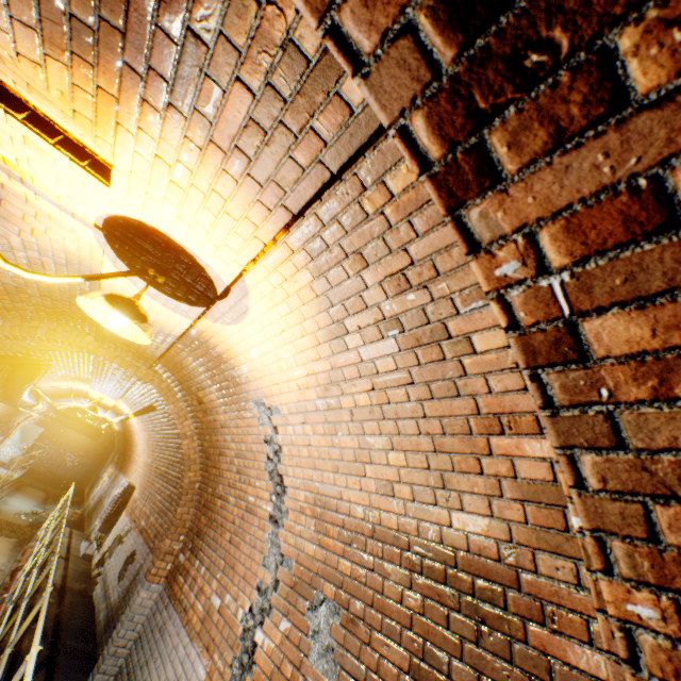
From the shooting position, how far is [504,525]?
1.50 metres

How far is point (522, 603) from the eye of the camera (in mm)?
1417

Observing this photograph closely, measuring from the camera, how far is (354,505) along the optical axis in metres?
2.33

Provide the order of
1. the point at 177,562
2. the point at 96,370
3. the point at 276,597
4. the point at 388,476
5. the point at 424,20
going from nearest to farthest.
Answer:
the point at 424,20
the point at 388,476
the point at 276,597
the point at 177,562
the point at 96,370

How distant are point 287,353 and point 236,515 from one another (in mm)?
2517

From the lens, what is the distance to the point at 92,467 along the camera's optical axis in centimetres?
2298

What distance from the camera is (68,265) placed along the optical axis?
3115mm

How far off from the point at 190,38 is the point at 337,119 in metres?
0.53

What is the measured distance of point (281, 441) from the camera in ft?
10.4

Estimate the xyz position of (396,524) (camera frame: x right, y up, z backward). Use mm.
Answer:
(331, -1087, -2016)

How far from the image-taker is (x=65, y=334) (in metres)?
4.84

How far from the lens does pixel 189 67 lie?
1178 millimetres

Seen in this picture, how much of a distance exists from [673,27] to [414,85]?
0.92 feet

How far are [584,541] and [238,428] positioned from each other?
11.8 ft

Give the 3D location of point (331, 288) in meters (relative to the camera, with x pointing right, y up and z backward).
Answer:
(-0.05, 0.29, -1.91)

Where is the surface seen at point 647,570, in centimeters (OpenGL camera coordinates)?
(53, -40, -59)

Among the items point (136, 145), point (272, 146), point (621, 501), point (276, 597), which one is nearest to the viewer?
point (621, 501)

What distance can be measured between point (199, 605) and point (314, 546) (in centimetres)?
221

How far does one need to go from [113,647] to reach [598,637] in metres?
5.82

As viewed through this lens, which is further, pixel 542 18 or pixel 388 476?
pixel 388 476

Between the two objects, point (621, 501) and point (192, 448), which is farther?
point (192, 448)

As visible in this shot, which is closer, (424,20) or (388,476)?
(424,20)

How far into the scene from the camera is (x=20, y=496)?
667 inches
